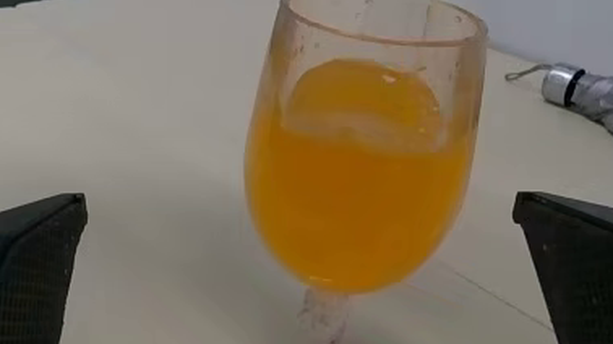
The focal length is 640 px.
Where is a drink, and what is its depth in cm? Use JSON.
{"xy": [359, 167], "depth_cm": 18.8}
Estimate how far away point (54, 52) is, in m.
0.63
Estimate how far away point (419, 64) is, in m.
0.18
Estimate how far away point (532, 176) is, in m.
0.47
